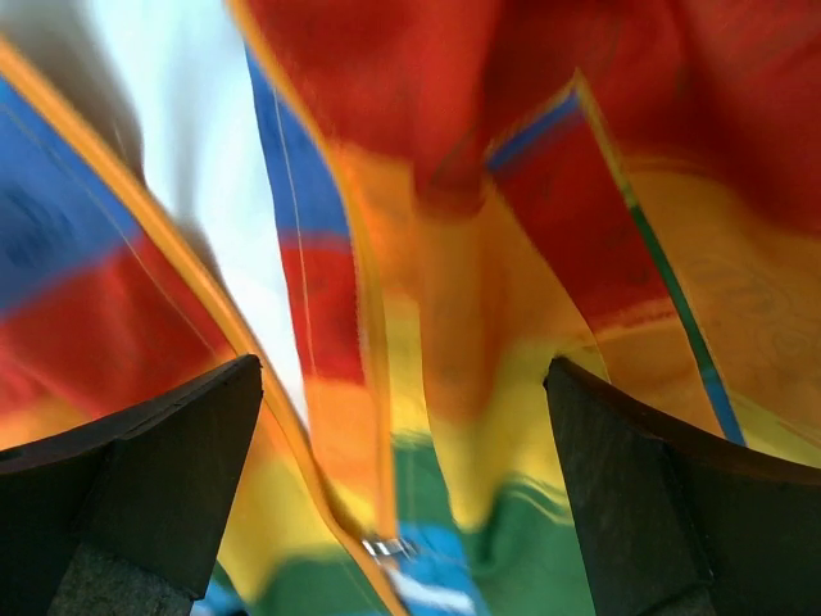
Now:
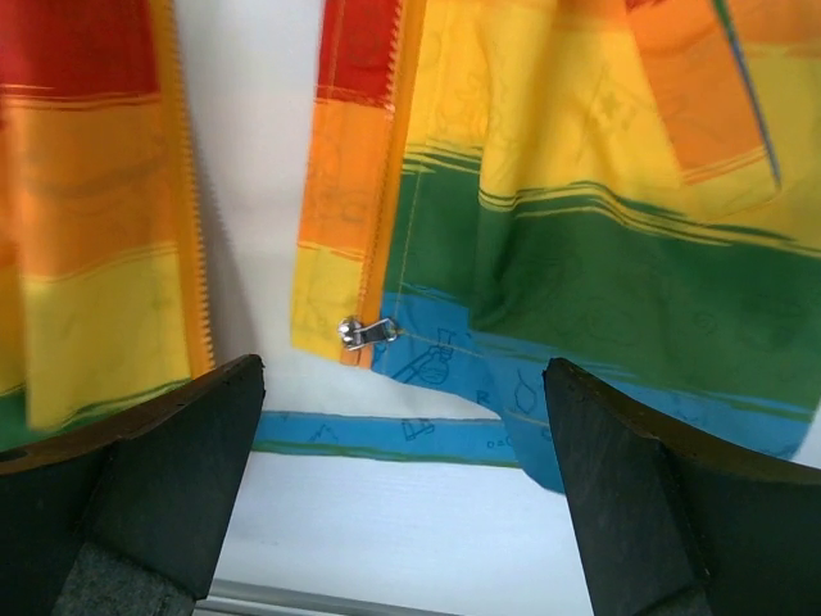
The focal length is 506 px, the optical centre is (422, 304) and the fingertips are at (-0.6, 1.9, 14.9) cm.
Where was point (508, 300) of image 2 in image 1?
[499, 562]
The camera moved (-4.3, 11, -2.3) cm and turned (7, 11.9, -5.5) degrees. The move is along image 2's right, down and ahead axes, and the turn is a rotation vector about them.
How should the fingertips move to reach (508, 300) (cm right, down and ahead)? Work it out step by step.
Match in image 1: (499, 562)
Lens distortion: small
With the camera's turn undone = (499, 562) rotated by (-7, -11.9, 5.5) degrees = (365, 646)
Shift in y = 646 − 300 = 346 px
Pixels from centre = 646 − 304 = 342 px
Depth = (focal length × move down − pixels from centre × move ahead) / shift = (506 × 11 − 342 × (-2.3)) / 346 = (5566 − (-786.6)) / 346 = 6352.6 / 346 = 18.4 cm
Right of the camera = (x − centre x) × depth / focal length = (508 − 422) × 18.4 / 506 = 3.1 cm
Down from the camera = (y − centre y) × depth / focal length = (300 − 304) × 18.4 / 506 = -0.1 cm
Offset = (right, down, depth) − fingertips = (3.1, -0.1, 18.4) − (-0.6, 1.9, 14.9) = (3.7, -2.0, 3.5) cm
Between the fingers? no
